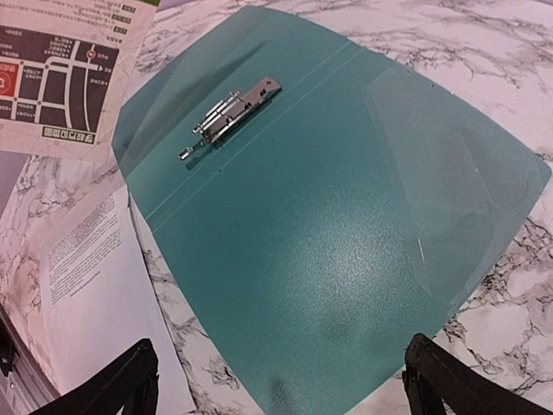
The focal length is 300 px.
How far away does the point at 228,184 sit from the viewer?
0.896 ft

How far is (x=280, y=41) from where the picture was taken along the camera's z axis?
13.41 inches

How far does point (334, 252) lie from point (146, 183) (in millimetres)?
223

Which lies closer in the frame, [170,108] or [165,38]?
[170,108]

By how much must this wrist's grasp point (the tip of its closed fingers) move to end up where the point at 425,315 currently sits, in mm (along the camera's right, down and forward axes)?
(101, 23, 85)

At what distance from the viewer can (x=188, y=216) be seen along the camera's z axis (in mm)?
274

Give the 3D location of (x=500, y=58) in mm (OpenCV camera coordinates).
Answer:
(246, -163, 232)

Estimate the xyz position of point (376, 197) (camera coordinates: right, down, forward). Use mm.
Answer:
(77, -7, 223)

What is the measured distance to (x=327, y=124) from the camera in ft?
0.867

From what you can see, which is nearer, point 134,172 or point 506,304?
point 506,304

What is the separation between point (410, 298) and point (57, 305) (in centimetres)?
39.9

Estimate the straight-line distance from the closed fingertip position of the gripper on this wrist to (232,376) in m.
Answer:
0.140

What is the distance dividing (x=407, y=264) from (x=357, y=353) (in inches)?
2.86

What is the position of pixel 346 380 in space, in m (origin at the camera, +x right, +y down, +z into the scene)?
(0.047, 0.122, 0.177)

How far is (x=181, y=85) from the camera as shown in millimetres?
370

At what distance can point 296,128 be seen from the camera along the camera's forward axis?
27.4 centimetres

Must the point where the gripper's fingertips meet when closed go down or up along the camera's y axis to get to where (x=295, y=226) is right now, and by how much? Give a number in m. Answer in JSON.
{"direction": "up", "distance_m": 0.036}

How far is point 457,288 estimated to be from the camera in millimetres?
177

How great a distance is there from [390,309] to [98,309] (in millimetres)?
289

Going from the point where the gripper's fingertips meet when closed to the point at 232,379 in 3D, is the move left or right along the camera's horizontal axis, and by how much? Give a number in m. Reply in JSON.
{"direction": "left", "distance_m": 0.036}

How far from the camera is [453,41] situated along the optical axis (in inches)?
10.21

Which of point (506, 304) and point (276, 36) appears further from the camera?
point (276, 36)

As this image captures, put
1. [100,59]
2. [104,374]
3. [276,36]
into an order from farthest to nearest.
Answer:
[276,36], [100,59], [104,374]

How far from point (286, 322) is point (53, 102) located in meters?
0.292

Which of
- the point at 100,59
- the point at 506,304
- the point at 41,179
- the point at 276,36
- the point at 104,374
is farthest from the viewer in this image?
the point at 41,179

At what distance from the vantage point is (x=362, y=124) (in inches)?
9.96

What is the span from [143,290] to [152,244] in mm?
48
